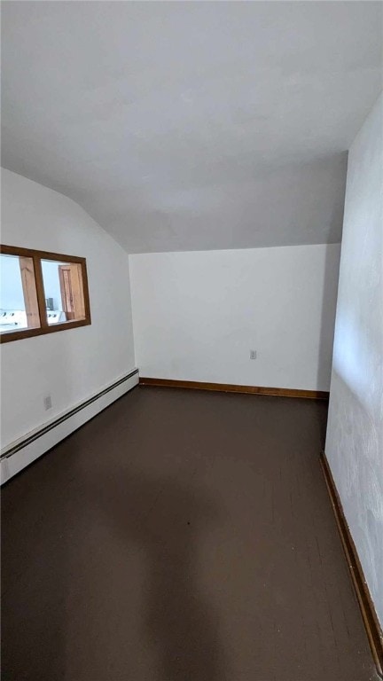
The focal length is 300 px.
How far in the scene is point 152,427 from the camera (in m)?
2.87

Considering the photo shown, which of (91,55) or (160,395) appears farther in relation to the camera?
(160,395)

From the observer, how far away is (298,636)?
1165 mm

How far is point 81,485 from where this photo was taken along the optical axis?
2.06 meters

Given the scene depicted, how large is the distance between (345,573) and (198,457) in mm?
1175

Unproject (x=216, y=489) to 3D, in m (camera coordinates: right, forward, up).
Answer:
(0.17, 1.99, -1.00)

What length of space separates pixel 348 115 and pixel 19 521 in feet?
9.35

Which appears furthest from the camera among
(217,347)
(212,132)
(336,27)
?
(217,347)

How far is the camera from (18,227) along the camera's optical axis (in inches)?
84.7

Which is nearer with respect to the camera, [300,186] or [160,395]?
[300,186]

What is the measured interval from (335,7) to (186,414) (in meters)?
2.89

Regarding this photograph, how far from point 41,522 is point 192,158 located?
2434 mm

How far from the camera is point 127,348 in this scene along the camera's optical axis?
3.81 metres

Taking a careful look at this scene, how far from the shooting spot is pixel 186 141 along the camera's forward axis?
1763mm

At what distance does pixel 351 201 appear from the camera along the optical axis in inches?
66.6

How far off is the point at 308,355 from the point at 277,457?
143 cm

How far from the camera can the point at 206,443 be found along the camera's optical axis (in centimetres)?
256

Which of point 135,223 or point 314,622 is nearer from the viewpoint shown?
point 314,622

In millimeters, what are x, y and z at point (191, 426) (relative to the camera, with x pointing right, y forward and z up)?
(4, 2859, -831)

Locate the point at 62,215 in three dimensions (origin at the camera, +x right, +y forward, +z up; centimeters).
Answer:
(-112, 258, 108)

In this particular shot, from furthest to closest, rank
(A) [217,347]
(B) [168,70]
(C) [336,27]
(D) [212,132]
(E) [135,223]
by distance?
(A) [217,347], (E) [135,223], (D) [212,132], (B) [168,70], (C) [336,27]

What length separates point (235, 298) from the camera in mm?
3490

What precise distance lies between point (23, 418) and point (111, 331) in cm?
142
